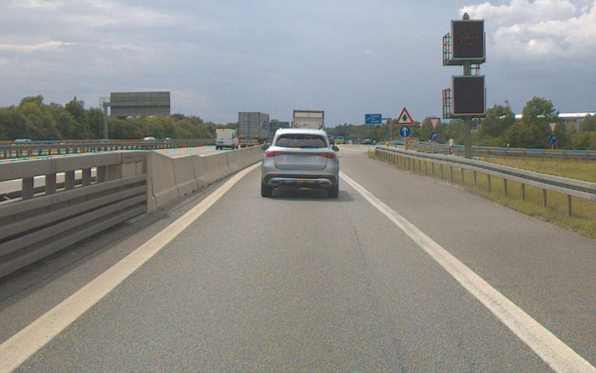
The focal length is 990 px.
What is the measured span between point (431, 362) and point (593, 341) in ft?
4.90

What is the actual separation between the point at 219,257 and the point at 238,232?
9.84 feet

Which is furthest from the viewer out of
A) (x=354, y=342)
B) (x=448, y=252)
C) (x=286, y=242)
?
(x=286, y=242)

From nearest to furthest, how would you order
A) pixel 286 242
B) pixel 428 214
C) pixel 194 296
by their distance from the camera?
1. pixel 194 296
2. pixel 286 242
3. pixel 428 214

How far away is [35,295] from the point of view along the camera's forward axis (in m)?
9.37

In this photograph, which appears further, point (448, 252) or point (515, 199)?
point (515, 199)

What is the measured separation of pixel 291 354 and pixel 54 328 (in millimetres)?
1980

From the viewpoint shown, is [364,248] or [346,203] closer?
[364,248]

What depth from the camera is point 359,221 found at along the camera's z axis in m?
17.3

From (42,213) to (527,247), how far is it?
6.67 metres

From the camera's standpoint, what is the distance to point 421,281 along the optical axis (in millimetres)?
10281

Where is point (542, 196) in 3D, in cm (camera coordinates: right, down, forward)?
(611, 24, 2450)

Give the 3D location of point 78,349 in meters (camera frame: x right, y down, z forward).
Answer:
(-1.57, 1.11, 7.20)

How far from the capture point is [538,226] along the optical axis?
17.2 m

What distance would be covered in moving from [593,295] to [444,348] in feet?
9.69

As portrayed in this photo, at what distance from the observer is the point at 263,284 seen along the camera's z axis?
400 inches

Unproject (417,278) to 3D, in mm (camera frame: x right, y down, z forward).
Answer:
(1292, 938, 10634)

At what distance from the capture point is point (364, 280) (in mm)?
10471

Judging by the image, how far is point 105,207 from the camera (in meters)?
15.7

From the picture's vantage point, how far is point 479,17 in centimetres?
4123

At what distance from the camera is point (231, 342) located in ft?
24.3

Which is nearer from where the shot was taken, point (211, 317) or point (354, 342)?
point (354, 342)

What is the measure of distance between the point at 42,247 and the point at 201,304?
2858 mm
